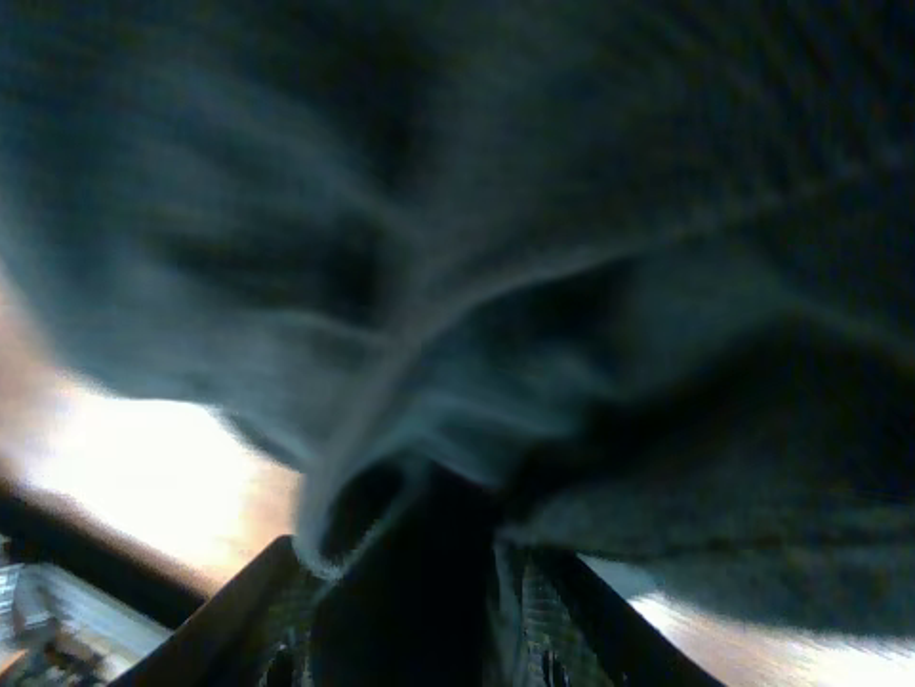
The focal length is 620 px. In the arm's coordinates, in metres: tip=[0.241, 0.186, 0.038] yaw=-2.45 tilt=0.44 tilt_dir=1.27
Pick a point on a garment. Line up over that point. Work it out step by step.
Garment: at (580, 254)
Going straight down, the gripper lands at: (492, 393)
Error right in the picture ~ 0.011 m
Error up in the picture ~ 0.032 m
Picture right, in the arm's axes = (cos(yaw), sin(yaw)) = (cos(-2.45), sin(-2.45)) = (-0.770, -0.638)
Picture up, in the arm's axes = (-sin(yaw), cos(yaw)) = (0.638, -0.770)
Move = error right * picture right + error up * picture up = 0.011 * (-0.770, -0.638) + 0.032 * (0.638, -0.770) = (0.012, -0.032) m
Goal = tip + move = (0.241, 0.186) + (0.012, -0.032) = (0.253, 0.154) m
Distance to move = sqrt(0.012**2 + (-0.032)**2) = 0.034 m
Lined up before moving (within 0.02 m)? 0.034 >= 0.02, so no
